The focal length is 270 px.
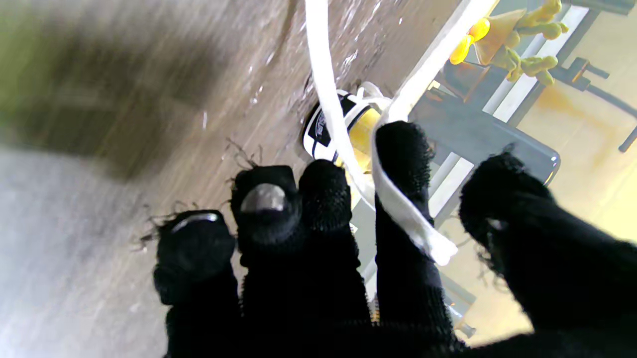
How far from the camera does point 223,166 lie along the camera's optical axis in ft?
0.530

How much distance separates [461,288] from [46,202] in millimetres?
556

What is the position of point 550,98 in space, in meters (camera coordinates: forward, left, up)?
(0.447, -0.391, 0.142)

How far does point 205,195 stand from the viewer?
165mm

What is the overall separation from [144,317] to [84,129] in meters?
0.171

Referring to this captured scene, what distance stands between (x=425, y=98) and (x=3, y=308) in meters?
0.551

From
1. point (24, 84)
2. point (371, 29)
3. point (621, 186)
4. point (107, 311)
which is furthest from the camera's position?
point (621, 186)

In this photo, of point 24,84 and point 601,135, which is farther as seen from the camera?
point 601,135

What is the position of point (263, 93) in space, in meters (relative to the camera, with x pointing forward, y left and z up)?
(0.150, 0.029, 0.050)

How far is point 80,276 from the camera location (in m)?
0.112

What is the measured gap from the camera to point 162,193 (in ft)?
0.419

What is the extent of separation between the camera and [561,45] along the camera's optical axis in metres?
0.443

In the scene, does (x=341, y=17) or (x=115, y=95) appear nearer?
(x=115, y=95)

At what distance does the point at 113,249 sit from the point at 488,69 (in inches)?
22.63

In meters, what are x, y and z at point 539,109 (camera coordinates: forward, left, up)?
(0.452, -0.375, 0.125)

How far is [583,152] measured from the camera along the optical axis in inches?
17.25

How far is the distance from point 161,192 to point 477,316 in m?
0.548

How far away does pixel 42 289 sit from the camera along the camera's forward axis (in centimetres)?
9.9

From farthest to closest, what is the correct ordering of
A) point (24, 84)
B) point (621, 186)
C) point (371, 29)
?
point (621, 186) → point (371, 29) → point (24, 84)

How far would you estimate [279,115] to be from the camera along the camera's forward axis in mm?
186

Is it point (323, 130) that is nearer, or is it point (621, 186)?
point (323, 130)

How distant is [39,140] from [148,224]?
0.233 ft

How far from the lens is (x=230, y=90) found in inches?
4.91
